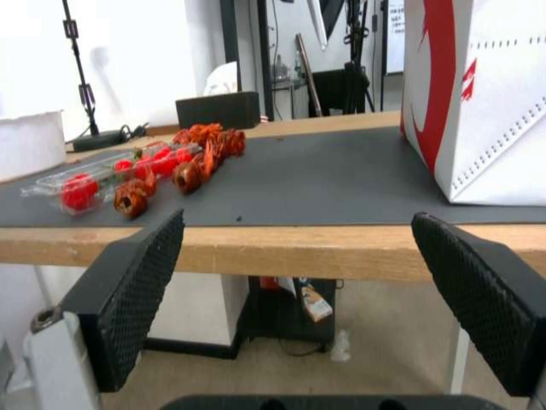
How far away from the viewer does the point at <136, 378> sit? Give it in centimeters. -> ~118.1 cm
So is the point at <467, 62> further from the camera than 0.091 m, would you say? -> Yes
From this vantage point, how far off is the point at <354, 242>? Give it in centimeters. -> ~22.1 cm
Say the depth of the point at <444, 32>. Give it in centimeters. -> ~25.2 cm
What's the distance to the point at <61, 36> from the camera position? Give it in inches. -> ~39.1 in
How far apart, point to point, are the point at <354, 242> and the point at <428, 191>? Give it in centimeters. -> ~12.3 cm
